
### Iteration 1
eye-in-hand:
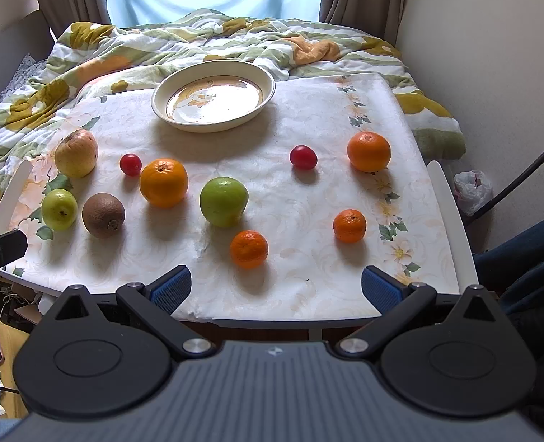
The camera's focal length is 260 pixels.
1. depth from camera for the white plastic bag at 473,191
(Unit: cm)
65.1 centimeters
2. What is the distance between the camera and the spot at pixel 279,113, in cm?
38.6 centimeters
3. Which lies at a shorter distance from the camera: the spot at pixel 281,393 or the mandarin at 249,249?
the spot at pixel 281,393

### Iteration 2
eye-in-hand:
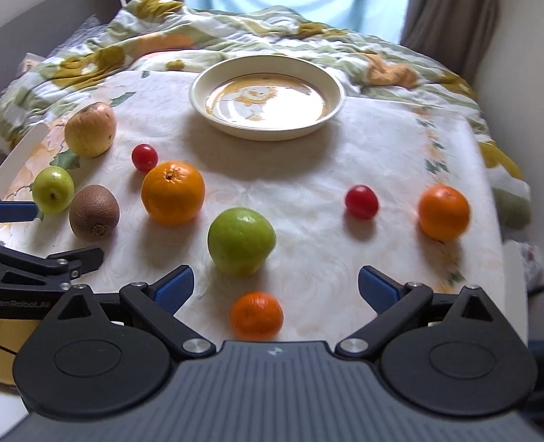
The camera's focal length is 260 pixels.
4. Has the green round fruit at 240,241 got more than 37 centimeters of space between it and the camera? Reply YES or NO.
NO

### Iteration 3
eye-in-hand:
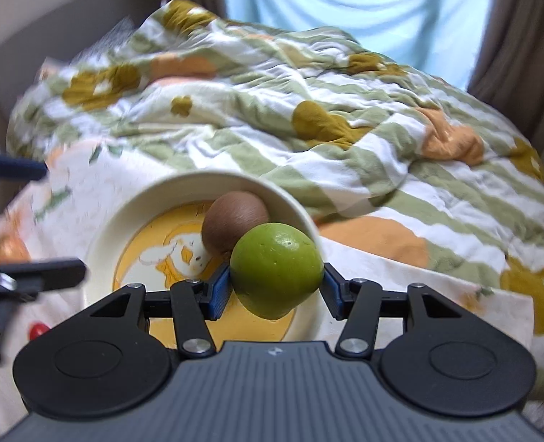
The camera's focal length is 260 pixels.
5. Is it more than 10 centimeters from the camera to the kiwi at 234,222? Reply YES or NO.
YES
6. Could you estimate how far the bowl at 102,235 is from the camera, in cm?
20.0 centimeters

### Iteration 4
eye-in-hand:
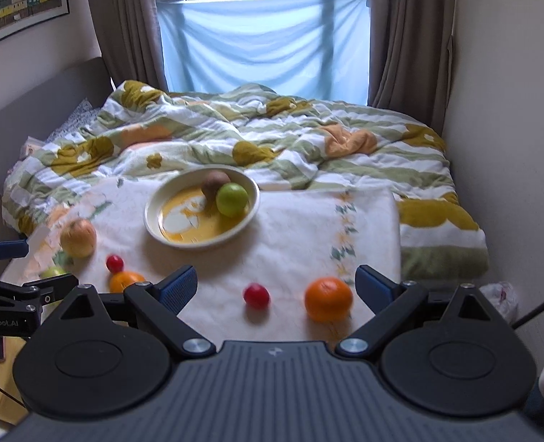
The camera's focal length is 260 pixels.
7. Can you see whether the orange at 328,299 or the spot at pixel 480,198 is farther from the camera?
the spot at pixel 480,198
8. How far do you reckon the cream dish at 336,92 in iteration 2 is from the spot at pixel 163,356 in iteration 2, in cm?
34.1 centimeters
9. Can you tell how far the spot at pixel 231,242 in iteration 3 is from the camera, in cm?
18.8 centimeters
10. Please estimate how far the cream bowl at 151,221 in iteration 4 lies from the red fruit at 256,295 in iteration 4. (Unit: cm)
21.9 centimeters
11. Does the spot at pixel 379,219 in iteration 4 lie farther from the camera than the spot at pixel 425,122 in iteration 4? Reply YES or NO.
NO
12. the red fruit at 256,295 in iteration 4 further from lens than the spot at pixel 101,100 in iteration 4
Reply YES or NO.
NO
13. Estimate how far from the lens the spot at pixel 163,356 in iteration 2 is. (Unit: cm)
5.2 centimeters
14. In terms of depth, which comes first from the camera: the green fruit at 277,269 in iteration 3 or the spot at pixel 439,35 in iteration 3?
the green fruit at 277,269 in iteration 3
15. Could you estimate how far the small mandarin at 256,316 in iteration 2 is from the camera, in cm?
16.5 centimeters
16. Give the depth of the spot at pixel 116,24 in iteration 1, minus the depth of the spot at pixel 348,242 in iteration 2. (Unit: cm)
86.7 centimeters
